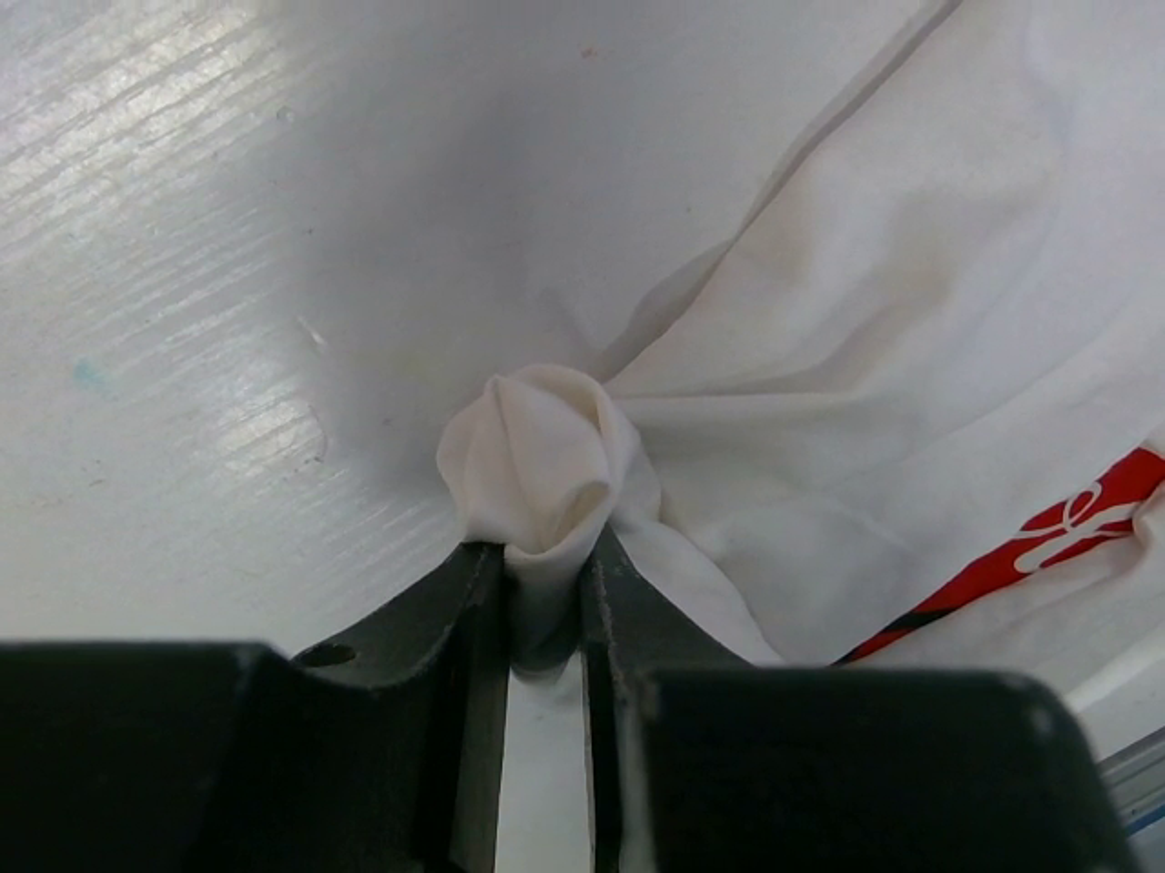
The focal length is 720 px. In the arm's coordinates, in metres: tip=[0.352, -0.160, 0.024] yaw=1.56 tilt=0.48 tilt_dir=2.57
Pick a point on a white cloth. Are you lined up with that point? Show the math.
White cloth: pixel (920, 353)
Where the gripper would land: (538, 492)
Gap right in the picture ≈ 0.087 m
Gap up in the picture ≈ 0.030 m
Picture right, in the arm's axes = (cos(yaw), sin(yaw)) = (cos(1.56), sin(1.56)) = (0.011, 1.000)
Picture up, in the arm's axes = (-sin(yaw), cos(yaw)) = (-1.000, 0.011)
Move = gap right * picture right + gap up * picture up = 0.087 * (0.011, 1.000) + 0.030 * (-1.000, 0.011) = (-0.029, 0.087) m
Goal = tip + move = (0.352, -0.160) + (-0.029, 0.087) = (0.323, -0.073) m
Length of the move = sqrt((-0.029)^2 + 0.087^2) = 0.092 m
Lined up (within 0.02 m)? 0.092 >= 0.02, so no
